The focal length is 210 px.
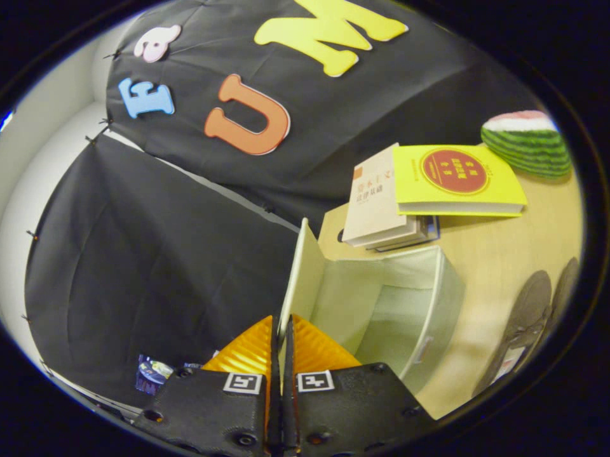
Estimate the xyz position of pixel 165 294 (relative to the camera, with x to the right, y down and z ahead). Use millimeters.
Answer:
(-680, 384, 791)

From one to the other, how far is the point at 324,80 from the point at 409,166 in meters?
0.36

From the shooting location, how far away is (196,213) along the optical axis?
0.91 metres

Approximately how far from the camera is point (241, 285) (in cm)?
93.7

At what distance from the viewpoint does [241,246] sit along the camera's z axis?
968 mm

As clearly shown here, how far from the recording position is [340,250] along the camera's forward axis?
2.158 ft

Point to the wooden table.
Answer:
(501, 254)

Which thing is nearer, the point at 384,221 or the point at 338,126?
the point at 384,221

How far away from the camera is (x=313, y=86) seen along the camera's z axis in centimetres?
43.8

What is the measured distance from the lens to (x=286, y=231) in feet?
3.50

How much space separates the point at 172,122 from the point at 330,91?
700 mm

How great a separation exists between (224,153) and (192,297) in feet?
2.62

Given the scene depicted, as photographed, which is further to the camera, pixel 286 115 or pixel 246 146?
pixel 246 146

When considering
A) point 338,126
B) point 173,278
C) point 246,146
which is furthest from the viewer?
point 173,278

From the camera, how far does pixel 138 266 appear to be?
0.75 metres

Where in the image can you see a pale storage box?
[425,298]

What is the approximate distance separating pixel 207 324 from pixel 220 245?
1.597 ft

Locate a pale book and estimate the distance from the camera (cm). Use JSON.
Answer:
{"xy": [373, 203], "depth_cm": 44.6}

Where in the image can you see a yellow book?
(457, 178)

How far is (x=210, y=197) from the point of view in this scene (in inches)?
37.14

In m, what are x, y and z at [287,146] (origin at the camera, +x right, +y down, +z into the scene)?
(-0.054, -0.332, 0.672)
